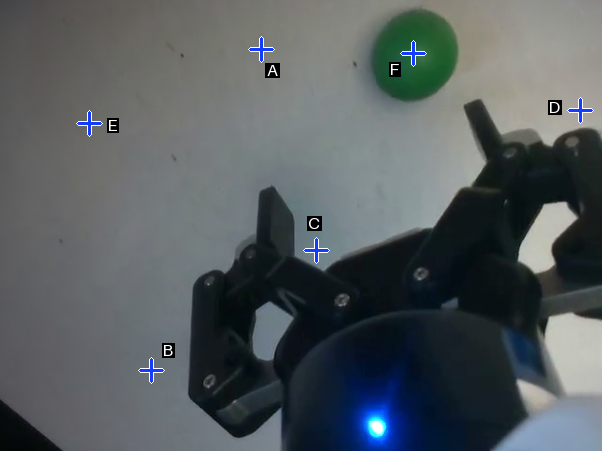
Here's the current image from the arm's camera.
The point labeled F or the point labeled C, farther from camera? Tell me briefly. That's the point labeled C.
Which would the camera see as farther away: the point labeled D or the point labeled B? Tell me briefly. The more distant is the point labeled B.
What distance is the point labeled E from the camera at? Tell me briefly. About 13.9 inches from the camera.
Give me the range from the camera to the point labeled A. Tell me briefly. Its depth is about 12.6 inches.
